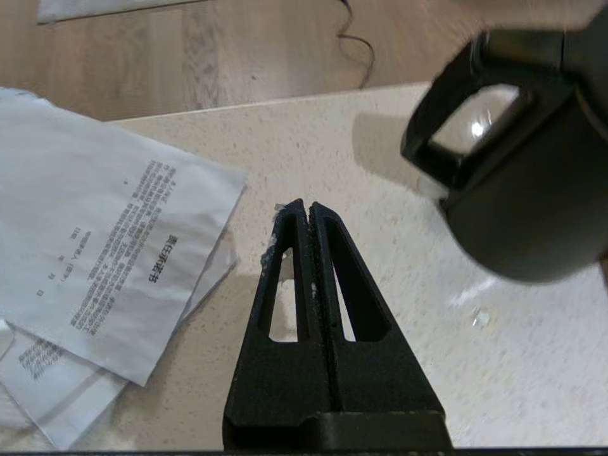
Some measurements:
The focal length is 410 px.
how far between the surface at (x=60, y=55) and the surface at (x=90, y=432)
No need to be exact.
Roughly 160 centimetres in a straight line.
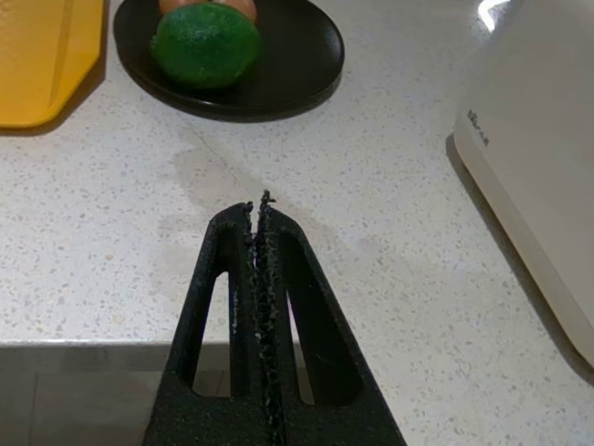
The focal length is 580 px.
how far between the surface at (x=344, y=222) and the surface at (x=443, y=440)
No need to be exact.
Roughly 15 centimetres in a straight line.
